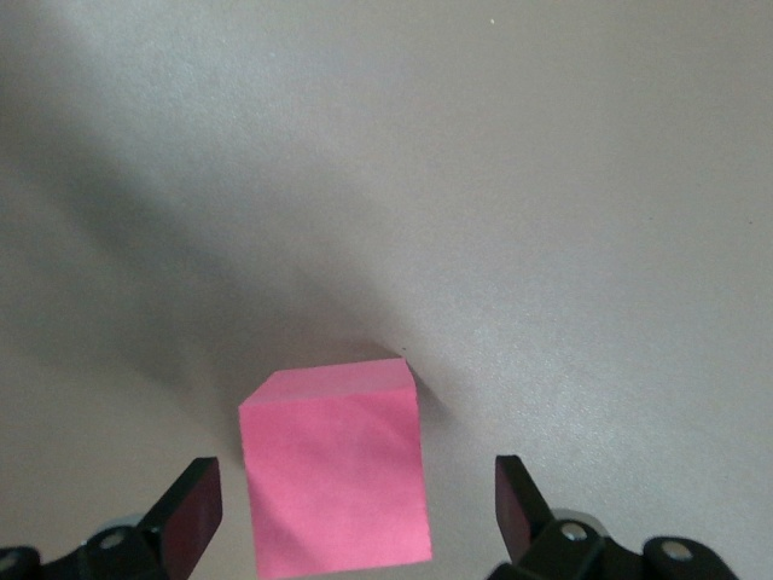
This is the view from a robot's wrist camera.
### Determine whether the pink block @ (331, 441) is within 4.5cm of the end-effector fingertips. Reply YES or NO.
YES

